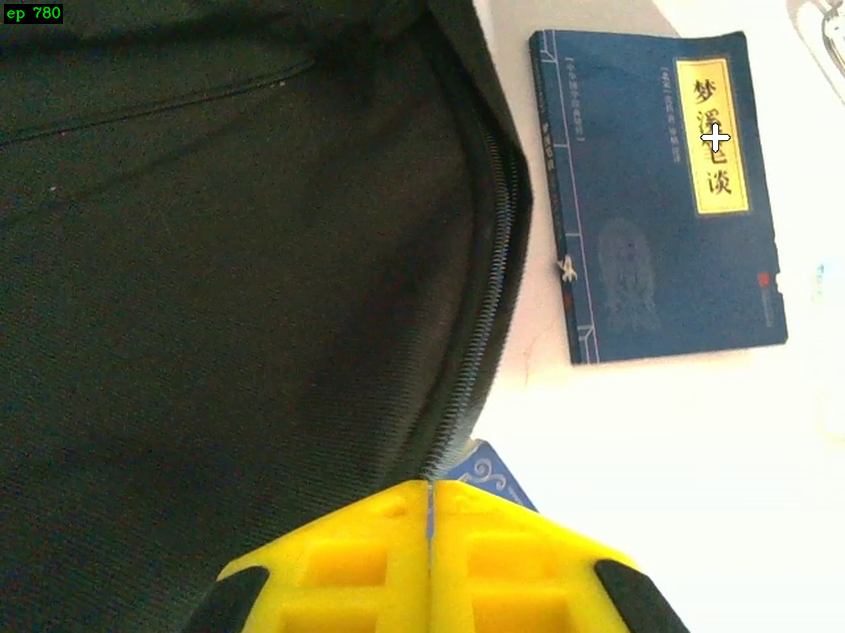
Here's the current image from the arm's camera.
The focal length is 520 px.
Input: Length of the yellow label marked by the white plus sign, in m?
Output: 0.093 m
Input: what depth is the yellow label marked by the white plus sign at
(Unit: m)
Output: 0.300 m
